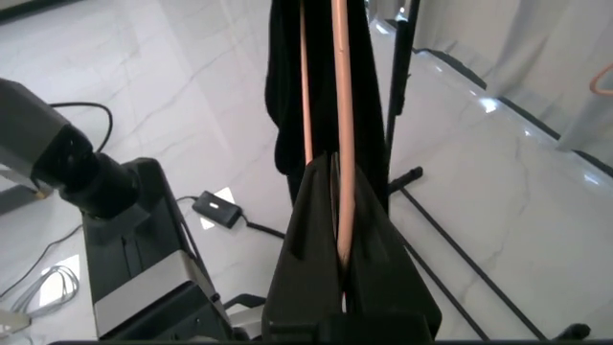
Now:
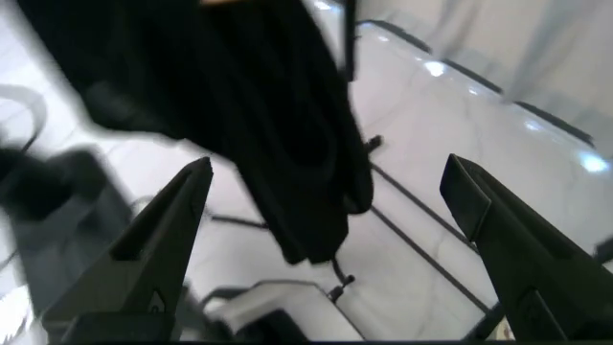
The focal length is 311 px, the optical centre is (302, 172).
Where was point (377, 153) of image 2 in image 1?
[415, 185]
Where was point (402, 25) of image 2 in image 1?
[460, 58]
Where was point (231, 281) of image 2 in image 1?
[255, 288]
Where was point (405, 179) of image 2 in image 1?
[440, 216]
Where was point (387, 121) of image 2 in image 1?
[430, 153]
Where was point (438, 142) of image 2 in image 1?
[480, 182]
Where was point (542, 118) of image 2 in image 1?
[603, 171]
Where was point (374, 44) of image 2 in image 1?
[427, 74]
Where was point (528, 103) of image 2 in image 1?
[588, 154]
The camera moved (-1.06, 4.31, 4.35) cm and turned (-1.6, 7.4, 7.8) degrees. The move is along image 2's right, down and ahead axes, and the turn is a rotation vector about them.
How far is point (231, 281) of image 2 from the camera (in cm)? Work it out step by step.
In image 1: (255, 288)
Lens distortion: small
With the camera's turn undone = (255, 288) rotated by (1.6, -7.4, -7.8) degrees = (230, 289)
Parallax in y = 289 - 281 = 8 px, too small to triangulate
Estimated depth: about 108.2 cm
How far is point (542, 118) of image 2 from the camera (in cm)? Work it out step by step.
In image 1: (603, 171)
Lens distortion: too large to triangulate
Estimated depth: about 131.5 cm
